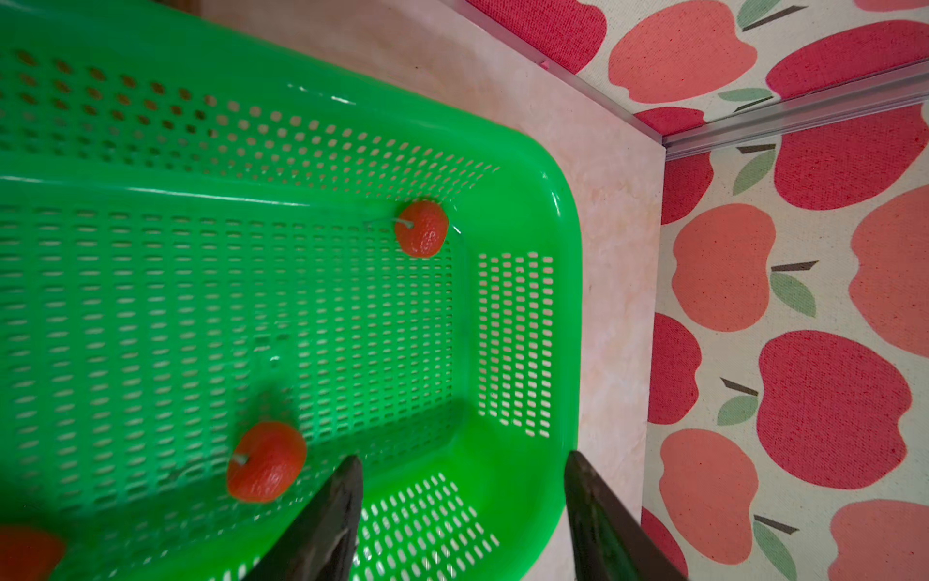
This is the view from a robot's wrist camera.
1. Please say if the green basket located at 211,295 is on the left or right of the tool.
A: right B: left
B
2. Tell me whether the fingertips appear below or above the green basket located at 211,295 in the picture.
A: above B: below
B
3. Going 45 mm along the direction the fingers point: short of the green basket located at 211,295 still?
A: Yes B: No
A
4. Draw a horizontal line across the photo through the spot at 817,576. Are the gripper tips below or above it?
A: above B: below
A
